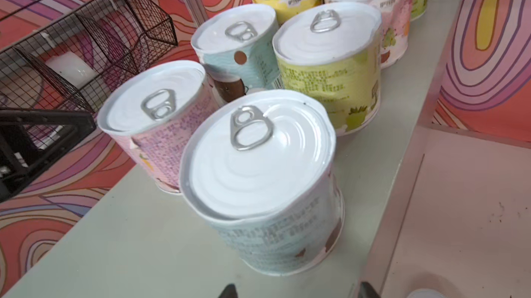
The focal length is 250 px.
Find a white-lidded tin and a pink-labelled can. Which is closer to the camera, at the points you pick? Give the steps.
White-lidded tin: at (258, 185), depth ≈ 10.8 cm
Pink-labelled can: at (151, 114), depth ≈ 15.9 cm
Depths: 10.8 < 15.9
Answer: white-lidded tin
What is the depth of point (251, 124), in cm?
13.2
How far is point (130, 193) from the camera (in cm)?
20.8
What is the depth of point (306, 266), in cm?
13.7
